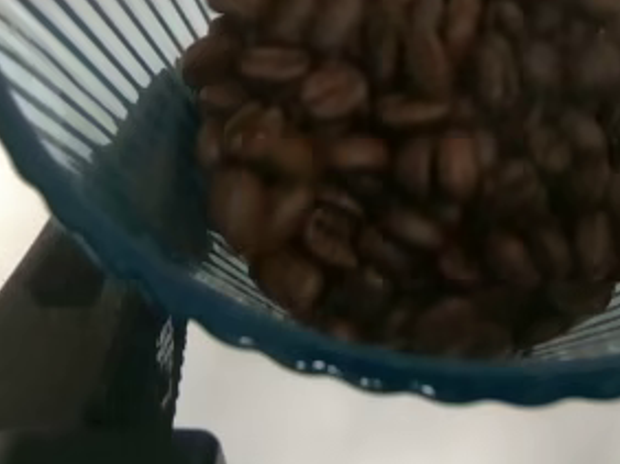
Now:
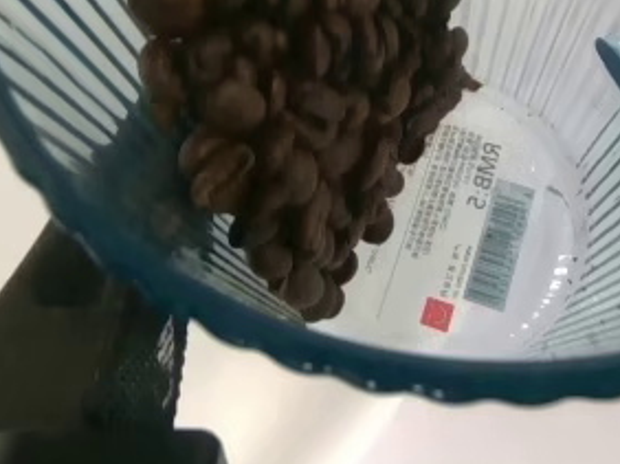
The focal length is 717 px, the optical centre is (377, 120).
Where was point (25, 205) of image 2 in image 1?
hidden
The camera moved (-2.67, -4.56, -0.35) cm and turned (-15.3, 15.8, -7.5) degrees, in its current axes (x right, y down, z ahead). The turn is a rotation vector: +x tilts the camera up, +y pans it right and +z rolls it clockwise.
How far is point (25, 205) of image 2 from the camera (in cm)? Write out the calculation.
Same point in image 1: hidden, so can't triangulate
Depth ≈ 22.2 cm
